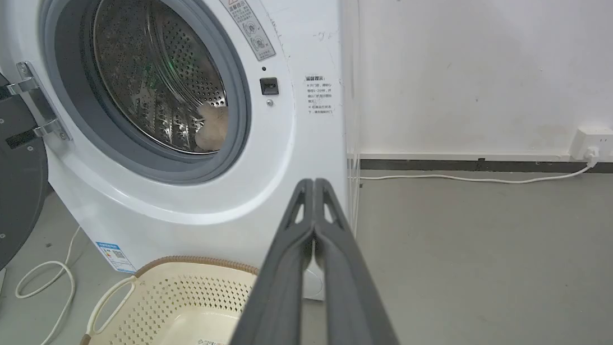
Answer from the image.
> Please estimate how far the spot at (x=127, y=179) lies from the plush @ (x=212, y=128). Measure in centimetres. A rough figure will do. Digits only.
21
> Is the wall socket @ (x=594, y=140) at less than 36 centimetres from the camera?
No
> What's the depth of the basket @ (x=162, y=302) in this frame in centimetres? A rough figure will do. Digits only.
58
